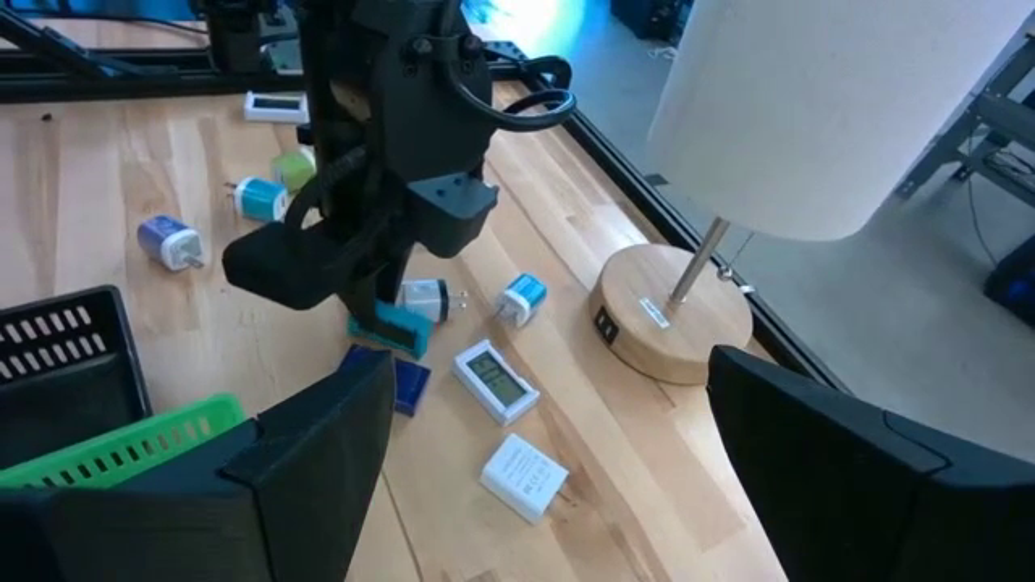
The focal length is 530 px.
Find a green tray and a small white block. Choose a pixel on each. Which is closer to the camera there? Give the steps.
Green tray: at (94, 463), depth ≈ 27.2 cm
Small white block: at (523, 476), depth ≈ 33.6 cm
Compare the depths: 27.2 < 33.6
Answer: green tray
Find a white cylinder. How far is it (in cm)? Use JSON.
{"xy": [817, 88], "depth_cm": 25.7}
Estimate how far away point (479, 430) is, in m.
0.378
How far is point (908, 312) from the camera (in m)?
2.094
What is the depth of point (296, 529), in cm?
6.7
